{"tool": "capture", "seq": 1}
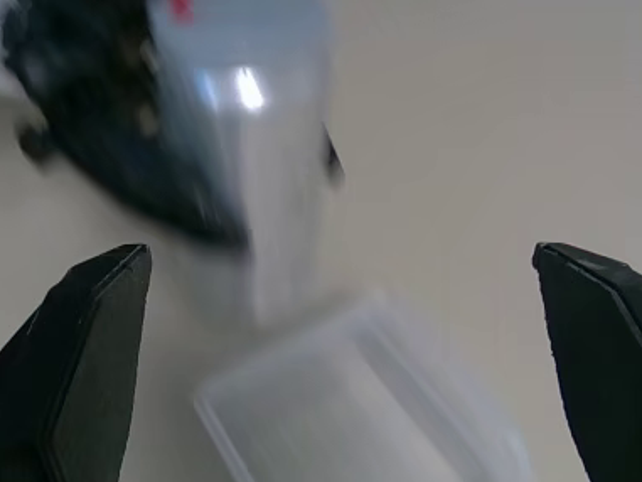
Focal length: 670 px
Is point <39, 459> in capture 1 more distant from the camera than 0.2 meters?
Nope.
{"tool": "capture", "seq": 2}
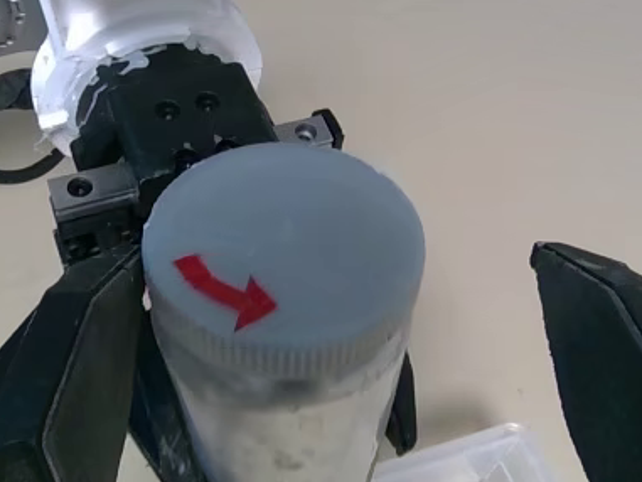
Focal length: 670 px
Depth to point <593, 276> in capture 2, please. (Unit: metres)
0.104 meters or so.
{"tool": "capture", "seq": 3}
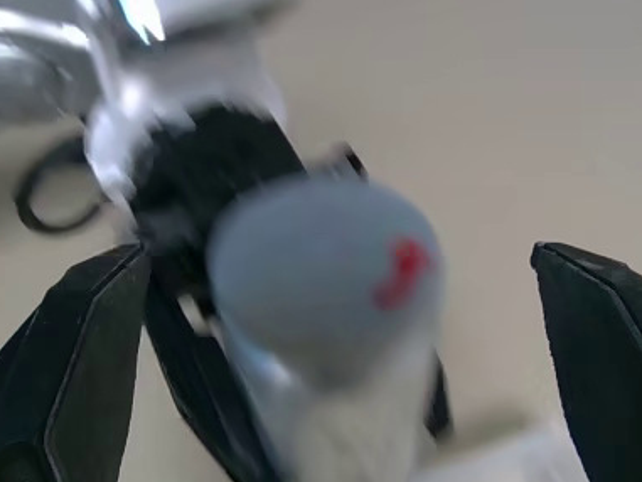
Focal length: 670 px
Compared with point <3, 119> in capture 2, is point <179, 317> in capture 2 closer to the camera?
Yep.
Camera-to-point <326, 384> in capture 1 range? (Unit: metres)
About 0.316 meters from the camera.
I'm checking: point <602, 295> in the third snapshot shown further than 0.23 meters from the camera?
Nope.
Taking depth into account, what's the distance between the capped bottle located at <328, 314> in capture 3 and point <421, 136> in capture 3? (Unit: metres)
Just about 0.405 meters.
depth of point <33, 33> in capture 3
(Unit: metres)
Estimated at 0.240 meters.
